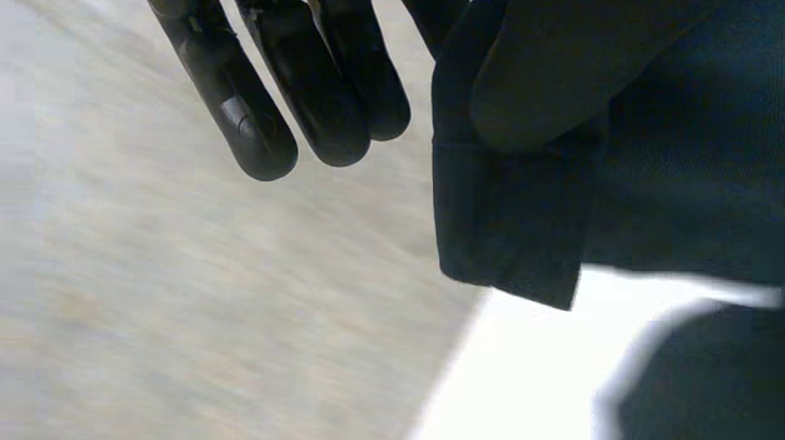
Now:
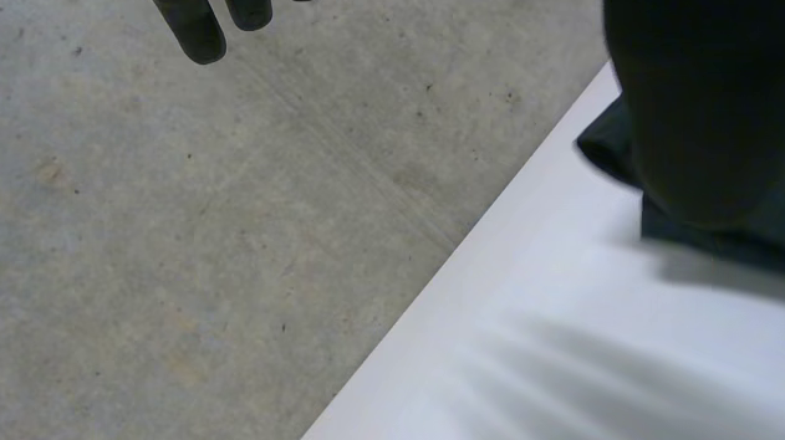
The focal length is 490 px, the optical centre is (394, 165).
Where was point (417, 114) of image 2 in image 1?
[426, 185]
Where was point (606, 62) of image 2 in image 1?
hidden
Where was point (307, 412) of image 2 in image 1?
out of view
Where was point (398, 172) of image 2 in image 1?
[418, 244]
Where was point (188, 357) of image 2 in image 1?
out of view
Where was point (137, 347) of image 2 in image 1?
out of view
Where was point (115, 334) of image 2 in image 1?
out of view
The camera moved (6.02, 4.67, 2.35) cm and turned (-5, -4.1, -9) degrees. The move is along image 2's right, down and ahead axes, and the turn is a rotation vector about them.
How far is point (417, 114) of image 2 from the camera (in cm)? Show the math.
Match in image 1: (426, 185)
Lens distortion: small
Corrected for the turn = (426, 185) rotated by (5, 4.1, 9) degrees = (461, 150)
Shift in x = 461 − 417 = 44 px
Pixels from centre = 461 − 394 = 67 px
Depth = (focal length × move right − pixels from centre × move ahead) ÷ shift = (490 × 6.02 − 67 × 2.35) ÷ 44 = (2949.8 − 157.45) ÷ 44 = 2792.35 ÷ 44 = 63.5 cm
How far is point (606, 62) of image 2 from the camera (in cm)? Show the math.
Match in image 1: hidden, so can't triangulate
Depth by eye ≈ 72.2 cm
